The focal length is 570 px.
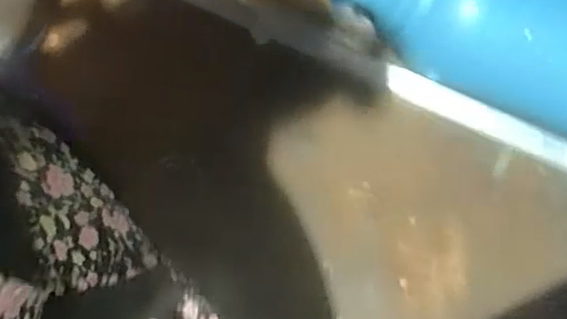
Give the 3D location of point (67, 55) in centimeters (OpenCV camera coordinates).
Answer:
(-36.2, -17.6, 94.8)

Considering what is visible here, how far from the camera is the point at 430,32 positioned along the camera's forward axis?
0.534 meters

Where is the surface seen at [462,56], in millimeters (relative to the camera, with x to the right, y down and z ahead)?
(172, -100, 541)

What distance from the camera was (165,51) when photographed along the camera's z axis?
97.6 centimetres

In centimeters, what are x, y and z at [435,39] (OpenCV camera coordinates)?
(14.5, -11.5, 53.7)

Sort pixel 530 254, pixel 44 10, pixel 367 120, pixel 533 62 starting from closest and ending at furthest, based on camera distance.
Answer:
pixel 533 62, pixel 530 254, pixel 367 120, pixel 44 10

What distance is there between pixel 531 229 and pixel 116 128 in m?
0.668

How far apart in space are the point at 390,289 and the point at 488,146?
0.237m

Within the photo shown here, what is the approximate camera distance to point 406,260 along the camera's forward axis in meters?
0.805

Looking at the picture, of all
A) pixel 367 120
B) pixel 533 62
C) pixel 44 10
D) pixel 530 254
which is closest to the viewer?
pixel 533 62

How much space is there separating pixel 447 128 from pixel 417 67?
0.271 metres

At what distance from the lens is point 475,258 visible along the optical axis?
77.7 cm

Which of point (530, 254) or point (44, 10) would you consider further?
point (44, 10)

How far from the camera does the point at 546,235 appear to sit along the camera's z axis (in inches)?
29.65

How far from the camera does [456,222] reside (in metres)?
0.787

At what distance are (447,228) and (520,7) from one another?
0.363m

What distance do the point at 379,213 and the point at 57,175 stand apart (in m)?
0.531

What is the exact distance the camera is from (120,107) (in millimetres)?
983

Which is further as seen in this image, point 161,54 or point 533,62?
point 161,54

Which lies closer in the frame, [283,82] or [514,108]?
[514,108]

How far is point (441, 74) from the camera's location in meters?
0.555

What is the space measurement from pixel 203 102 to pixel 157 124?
8.8cm

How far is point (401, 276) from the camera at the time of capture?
80.3 centimetres
